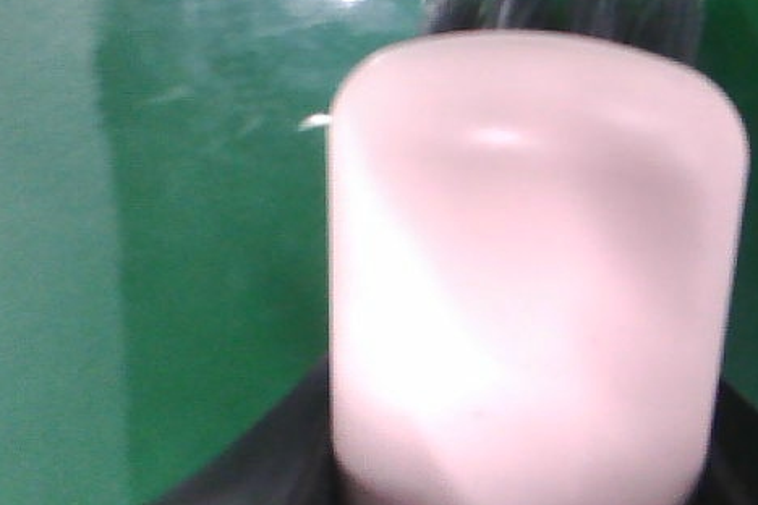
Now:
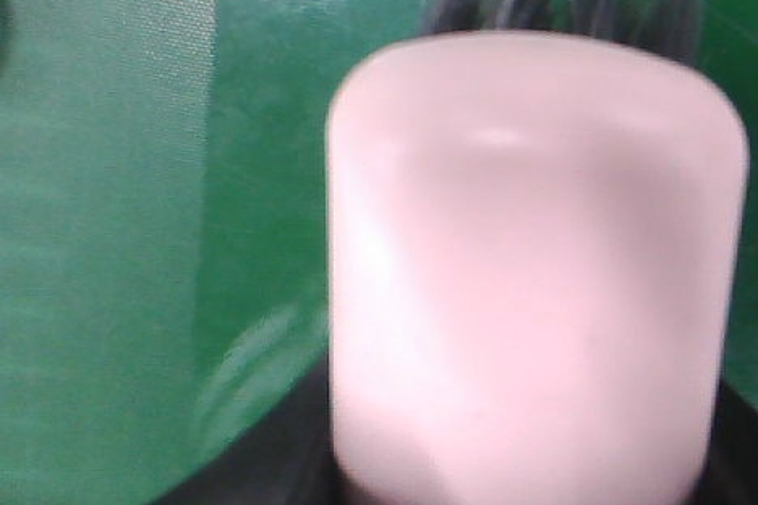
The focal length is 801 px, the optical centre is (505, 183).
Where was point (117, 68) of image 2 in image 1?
[12, 390]
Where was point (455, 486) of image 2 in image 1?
moved
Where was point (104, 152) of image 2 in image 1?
[7, 486]
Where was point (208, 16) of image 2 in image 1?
[121, 327]
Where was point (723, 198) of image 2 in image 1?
moved
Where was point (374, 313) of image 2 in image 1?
moved
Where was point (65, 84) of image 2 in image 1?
out of view
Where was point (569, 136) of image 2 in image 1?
moved
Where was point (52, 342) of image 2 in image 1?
out of view
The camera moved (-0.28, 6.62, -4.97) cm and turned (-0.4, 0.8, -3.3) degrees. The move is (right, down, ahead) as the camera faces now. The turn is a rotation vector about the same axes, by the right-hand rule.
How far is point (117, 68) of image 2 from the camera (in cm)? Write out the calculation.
In image 1: (12, 390)
Lens distortion: small
Without the rotation = (12, 390) rotated by (0.4, -0.8, 3.3) degrees = (-14, 357)
Disparity in y = 357 - 68 = 289 px
Pixels from centre = 357 - 183 = 174 px
Depth = (focal length * move down - pixels from centre * move ahead) / disparity = (801 * 6.62 - 174 * (-4.97)) / 289 = (5302.62 - (-864.78)) / 289 = 6167.4 / 289 = 21.3 cm
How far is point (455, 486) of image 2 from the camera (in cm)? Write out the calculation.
In image 1: it moved, so can't triangulate
Depth ≈ 8.5 cm
